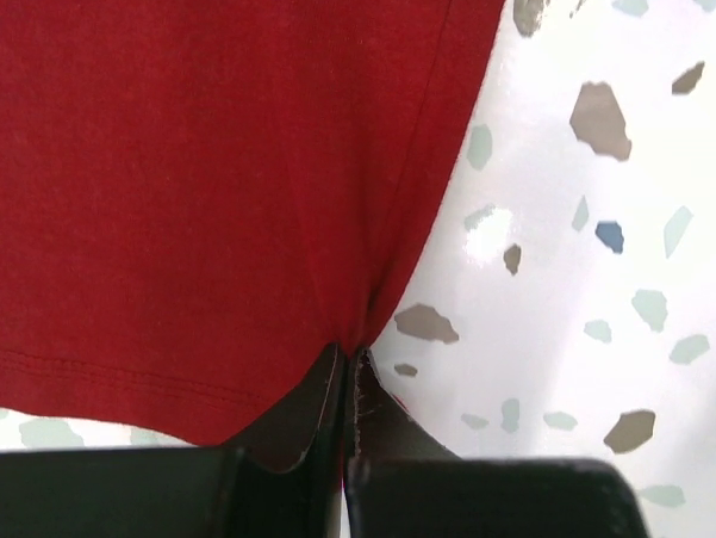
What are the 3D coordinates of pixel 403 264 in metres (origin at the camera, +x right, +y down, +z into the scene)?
(0.013, -0.001, 0.136)

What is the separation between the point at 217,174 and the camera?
0.434ft

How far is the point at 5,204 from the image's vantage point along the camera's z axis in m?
0.140

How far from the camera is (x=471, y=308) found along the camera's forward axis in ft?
0.465

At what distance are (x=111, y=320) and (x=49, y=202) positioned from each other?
0.040 m

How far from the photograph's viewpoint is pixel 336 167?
0.421ft

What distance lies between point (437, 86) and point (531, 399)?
103mm

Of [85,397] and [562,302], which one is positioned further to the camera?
[85,397]

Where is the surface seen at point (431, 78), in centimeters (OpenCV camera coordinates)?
(1.9, -4.9, 11.9)

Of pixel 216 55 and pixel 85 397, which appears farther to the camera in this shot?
pixel 85 397

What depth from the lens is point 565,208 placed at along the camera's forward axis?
0.420 ft

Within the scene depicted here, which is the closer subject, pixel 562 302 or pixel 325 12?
pixel 325 12

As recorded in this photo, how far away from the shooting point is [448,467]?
0.033 metres

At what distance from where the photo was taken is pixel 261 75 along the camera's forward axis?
0.123 meters

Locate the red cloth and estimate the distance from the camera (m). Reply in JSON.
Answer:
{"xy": [200, 166], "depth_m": 0.132}

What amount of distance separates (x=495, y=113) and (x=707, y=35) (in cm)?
5.3

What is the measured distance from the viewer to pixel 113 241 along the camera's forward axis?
0.466ft
